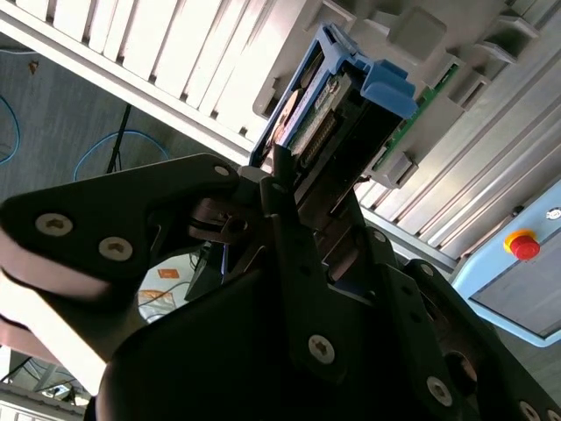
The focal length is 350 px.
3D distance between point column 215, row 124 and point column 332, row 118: 32 centimetres
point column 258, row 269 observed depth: 9 centimetres
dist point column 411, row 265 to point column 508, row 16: 34 centimetres
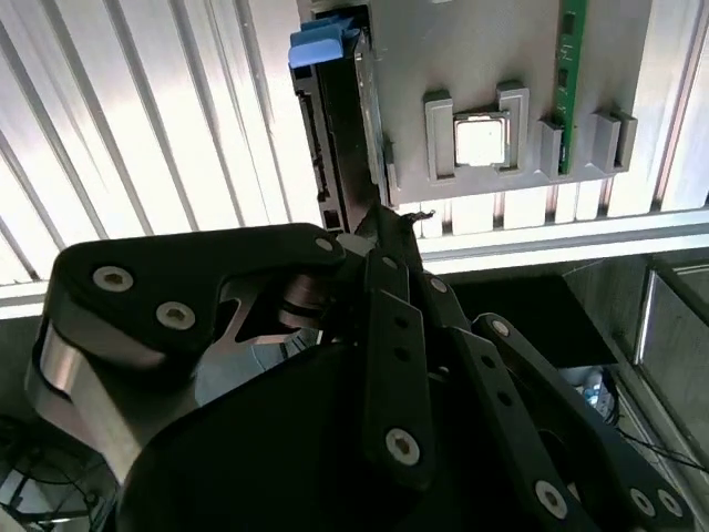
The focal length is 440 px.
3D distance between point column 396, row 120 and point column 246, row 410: 26 centimetres
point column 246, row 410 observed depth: 7 centimetres
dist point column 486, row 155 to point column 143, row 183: 25 centimetres
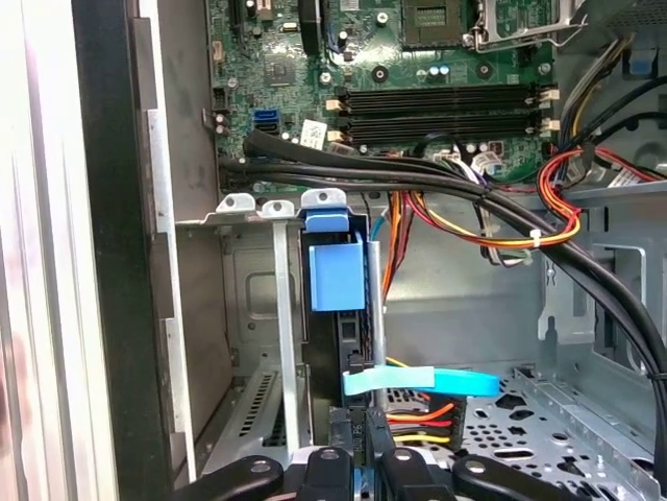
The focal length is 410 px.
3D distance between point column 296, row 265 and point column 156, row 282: 5 centimetres
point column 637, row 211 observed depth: 22 centimetres
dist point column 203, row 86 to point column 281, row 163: 10 centimetres
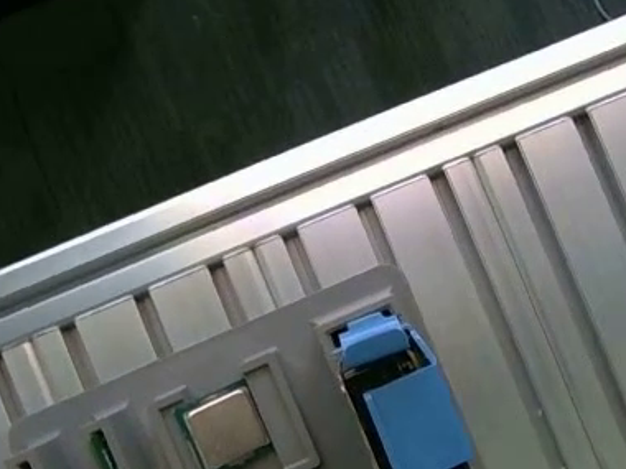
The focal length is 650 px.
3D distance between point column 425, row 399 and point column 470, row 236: 17 centimetres
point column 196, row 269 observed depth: 33 centimetres
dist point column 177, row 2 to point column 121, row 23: 11 centimetres
